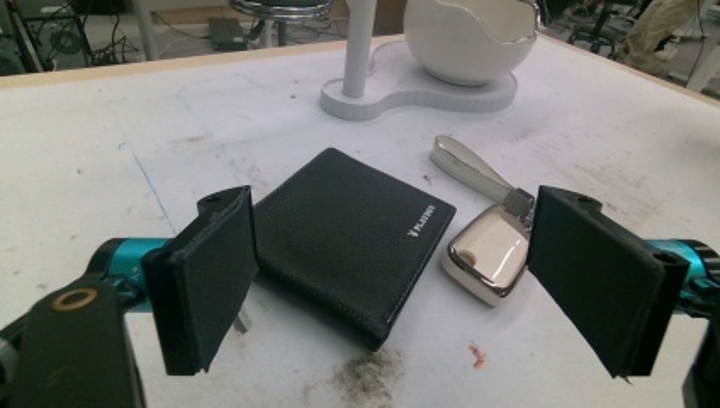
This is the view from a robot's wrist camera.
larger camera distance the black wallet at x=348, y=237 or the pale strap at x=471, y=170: pale strap
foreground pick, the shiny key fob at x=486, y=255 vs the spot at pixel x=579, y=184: shiny key fob at x=486, y=255
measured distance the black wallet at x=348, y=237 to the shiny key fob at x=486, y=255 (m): 0.077
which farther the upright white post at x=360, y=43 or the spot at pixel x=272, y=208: upright white post at x=360, y=43
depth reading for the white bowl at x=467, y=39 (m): 0.332
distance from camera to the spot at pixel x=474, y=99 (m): 0.364
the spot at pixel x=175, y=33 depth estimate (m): 2.104
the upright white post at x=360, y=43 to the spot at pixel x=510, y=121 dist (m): 0.171
